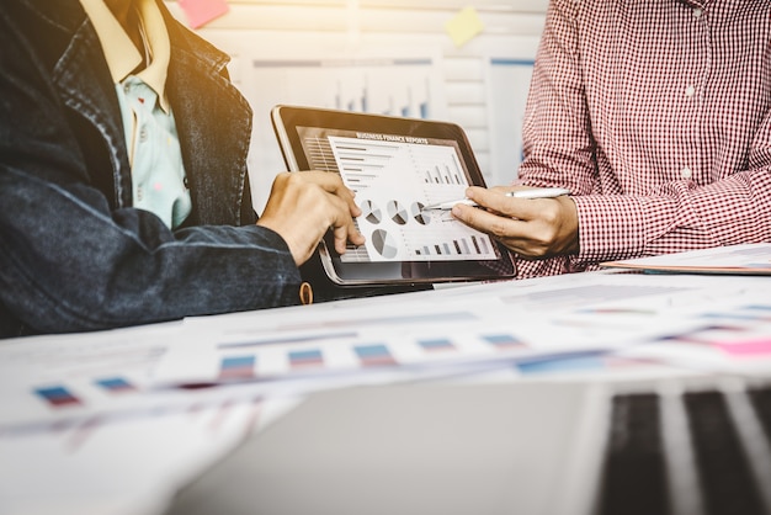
nearest to cam (the white stylus pen|the spot at 69,12):
The spot at 69,12.
the tablet computer at 394,196 to the spot at 315,247 dist:
9.9 cm.
viewer distance to the tablet computer:
76.5 cm.
Euclidean distance the spot at 161,181 to the white stylus pen at 510,194:
33.9 cm.
depth reading for the spot at 161,181:
82.6 cm.
the spot at 340,129 / the spot at 69,12 distance:
24.9 cm.
